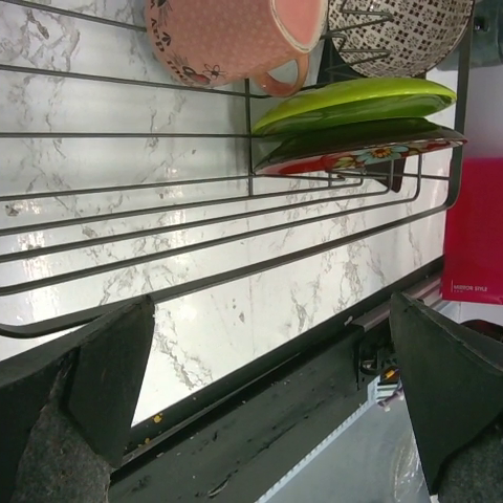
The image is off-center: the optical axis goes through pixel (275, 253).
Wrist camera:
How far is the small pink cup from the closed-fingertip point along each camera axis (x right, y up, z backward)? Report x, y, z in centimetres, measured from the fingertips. (-3.1, 12.8, -6.3)
